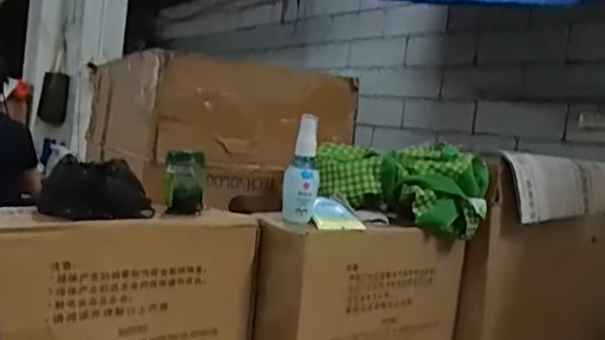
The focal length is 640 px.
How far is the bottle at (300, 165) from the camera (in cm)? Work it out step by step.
Endpoints: (310, 113), (295, 224)
True size ≈ 12.4 cm
Size in the image = sqrt((310 - 295)^2 + (224 - 113)^2) = 112 px
Depth = focal length * true size / size in the image = 640 * 12.4 / 112 = 70.9 cm
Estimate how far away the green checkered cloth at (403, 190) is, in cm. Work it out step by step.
Endpoints: (316, 152), (486, 202)
True size ≈ 22.4 cm
Size in the image = sqrt((486 - 316)^2 + (202 - 152)^2) = 177 px
Depth = focal length * true size / size in the image = 640 * 22.4 / 177 = 81.0 cm
